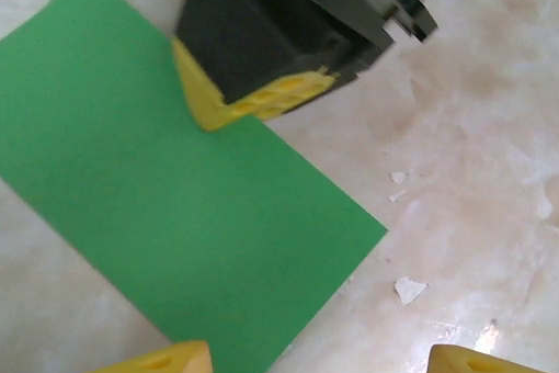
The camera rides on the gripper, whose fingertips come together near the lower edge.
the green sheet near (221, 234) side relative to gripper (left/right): Left.
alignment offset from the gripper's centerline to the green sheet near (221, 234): Left 4.5 centimetres, down 2.6 centimetres.
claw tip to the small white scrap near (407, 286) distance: 12.1 centimetres.
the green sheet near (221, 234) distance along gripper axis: 10.4 centimetres.
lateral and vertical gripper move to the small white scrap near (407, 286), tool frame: Right 4.2 centimetres, down 5.3 centimetres.
